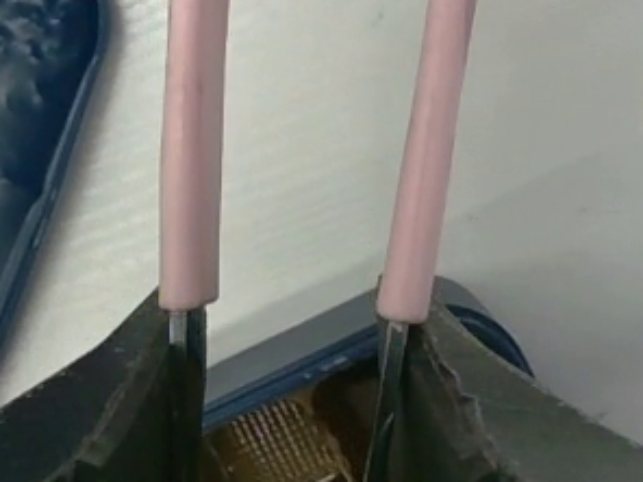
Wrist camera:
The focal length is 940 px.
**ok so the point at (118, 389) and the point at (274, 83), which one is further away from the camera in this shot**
Seen from the camera, of the point at (118, 389) and the point at (274, 83) the further one is the point at (274, 83).

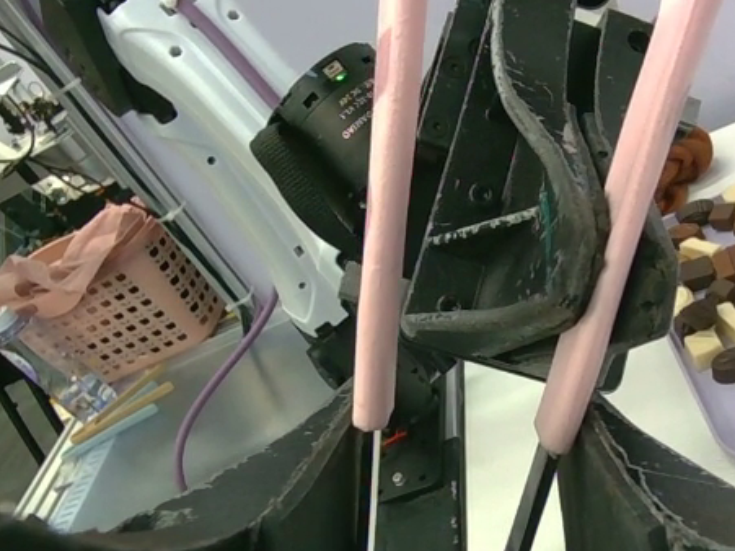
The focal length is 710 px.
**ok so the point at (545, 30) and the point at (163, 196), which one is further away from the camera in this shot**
Seen from the camera, of the point at (545, 30) and the point at (163, 196) the further one is the point at (163, 196).

